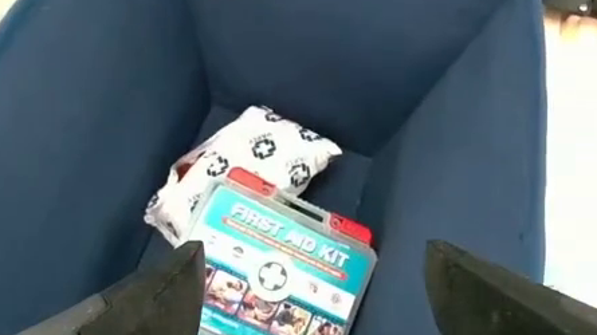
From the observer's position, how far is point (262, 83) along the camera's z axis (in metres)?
0.428

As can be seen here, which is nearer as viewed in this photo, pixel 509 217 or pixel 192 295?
pixel 192 295

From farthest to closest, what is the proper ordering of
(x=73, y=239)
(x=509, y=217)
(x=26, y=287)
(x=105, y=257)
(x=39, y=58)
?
(x=105, y=257), (x=73, y=239), (x=26, y=287), (x=39, y=58), (x=509, y=217)

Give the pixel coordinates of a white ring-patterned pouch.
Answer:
(264, 152)

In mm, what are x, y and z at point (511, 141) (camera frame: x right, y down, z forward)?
(114, -14, 237)

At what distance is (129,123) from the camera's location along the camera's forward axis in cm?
34.3

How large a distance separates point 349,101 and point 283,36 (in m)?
0.087

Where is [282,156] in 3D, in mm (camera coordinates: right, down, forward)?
(-15, -10, 400)

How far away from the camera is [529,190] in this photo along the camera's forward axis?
21.5 cm

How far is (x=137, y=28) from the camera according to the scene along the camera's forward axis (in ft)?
1.048

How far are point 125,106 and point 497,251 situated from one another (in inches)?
10.77

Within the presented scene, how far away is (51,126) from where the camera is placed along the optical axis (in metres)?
0.267

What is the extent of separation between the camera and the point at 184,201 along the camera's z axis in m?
0.392

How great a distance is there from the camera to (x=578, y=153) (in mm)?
514

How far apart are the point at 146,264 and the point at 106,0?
250 millimetres

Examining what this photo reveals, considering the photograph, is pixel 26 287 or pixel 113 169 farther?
pixel 113 169

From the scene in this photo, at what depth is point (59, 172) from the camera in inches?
11.15

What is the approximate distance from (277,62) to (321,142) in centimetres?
8.3

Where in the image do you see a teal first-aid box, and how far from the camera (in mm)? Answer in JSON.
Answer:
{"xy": [282, 280], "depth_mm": 318}
